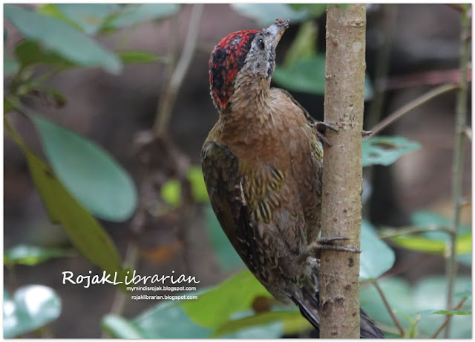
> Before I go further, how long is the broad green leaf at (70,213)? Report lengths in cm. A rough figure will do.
16 cm
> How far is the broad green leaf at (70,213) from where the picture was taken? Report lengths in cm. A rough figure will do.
65 cm
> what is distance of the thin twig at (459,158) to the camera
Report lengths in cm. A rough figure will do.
66 cm
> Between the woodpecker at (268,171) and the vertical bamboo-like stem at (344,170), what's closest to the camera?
The vertical bamboo-like stem
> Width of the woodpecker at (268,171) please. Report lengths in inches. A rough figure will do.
4 in
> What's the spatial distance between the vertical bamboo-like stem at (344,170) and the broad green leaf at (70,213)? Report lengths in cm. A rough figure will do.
23 cm
